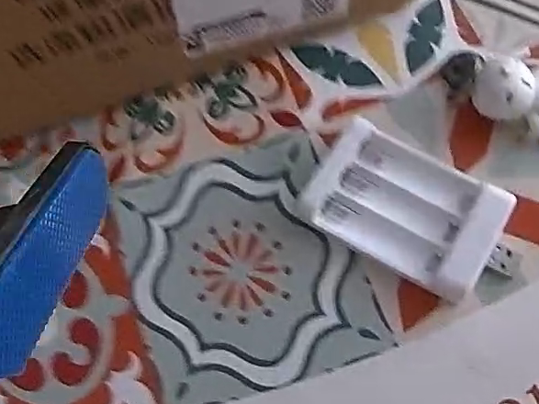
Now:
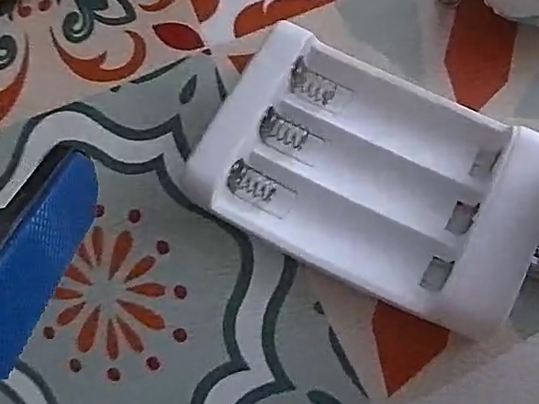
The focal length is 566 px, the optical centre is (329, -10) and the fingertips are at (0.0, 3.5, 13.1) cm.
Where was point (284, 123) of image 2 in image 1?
[354, 175]
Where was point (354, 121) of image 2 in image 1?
[394, 176]
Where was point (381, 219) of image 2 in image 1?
[406, 232]
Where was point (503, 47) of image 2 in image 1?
[485, 133]
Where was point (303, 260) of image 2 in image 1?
[361, 253]
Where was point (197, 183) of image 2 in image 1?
[305, 208]
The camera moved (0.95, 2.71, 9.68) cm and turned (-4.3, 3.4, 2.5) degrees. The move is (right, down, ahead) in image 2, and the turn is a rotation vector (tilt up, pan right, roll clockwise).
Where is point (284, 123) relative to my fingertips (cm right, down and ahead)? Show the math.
Match in image 1: (354, 175)
Lens distortion: small
Without the rotation = (354, 175) rotated by (4.3, -3.4, -2.5) degrees = (327, 128)
Shift in x = 327 - 284 = 43 px
Pixels from centre = 327 - 329 = -2 px
Depth = (focal length * move right - pixels from centre * move ahead) / shift = (566 * 0.95 - (-2) * 9.68) / 43 = (537.7 - (-19.36)) / 43 = 557.06 / 43 = 13.0 cm
Right of the camera = (x - centre x) * depth / focal length = (284 - 329) * 13.0 / 566 = -1.0 cm
Down from the camera = (y - centre y) * depth / focal length = (123 - (-10)) * 13.0 / 566 = 3.1 cm
From the fingertips = (right, down, depth) - fingertips = (-1.0, 3.1, 13.0) - (0.0, 3.5, 13.1) = (-1.0, -0.4, -0.1) cm
Is that point where the fingertips would close? yes
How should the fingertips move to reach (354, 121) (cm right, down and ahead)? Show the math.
Match in image 1: (394, 176)
Lens distortion: too large to triangulate
Depth ~ 12.9 cm
Right of the camera = (x - centre x) * depth / focal length = (354 - 329) * 12.9 / 566 = 0.6 cm
Down from the camera = (y - centre y) * depth / focal length = (121 - (-10)) * 12.9 / 566 = 3.0 cm
From the fingertips = (right, down, depth) - fingertips = (0.6, 3.0, 12.9) - (0.0, 3.5, 13.1) = (0.6, -0.5, -0.2) cm
Is that point where the fingertips would close? yes
